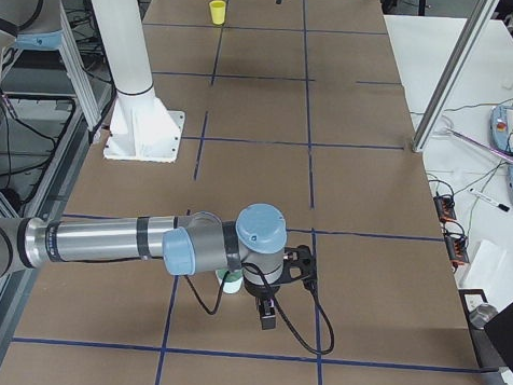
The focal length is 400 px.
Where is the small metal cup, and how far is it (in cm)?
(481, 315), 108.8 cm
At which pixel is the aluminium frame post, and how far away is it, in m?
(454, 78), 1.185 m
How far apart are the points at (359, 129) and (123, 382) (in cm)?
119.7
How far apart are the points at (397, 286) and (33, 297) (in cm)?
101.9
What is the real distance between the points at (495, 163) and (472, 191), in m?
0.213
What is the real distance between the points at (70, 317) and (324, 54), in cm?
153.8
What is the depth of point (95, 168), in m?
1.392
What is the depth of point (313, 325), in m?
1.057
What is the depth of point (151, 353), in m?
1.019
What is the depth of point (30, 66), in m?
3.253
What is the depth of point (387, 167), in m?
1.402
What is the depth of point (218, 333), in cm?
105.0
